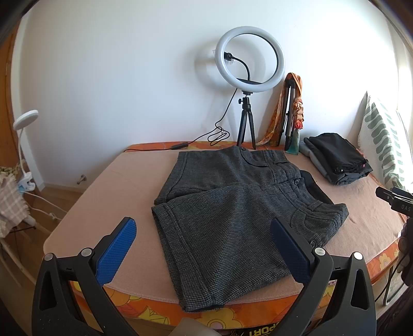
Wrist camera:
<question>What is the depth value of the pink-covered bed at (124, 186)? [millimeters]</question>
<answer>410</answer>
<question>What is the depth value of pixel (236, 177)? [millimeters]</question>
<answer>372</answer>
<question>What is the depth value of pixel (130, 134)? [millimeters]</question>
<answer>641</answer>
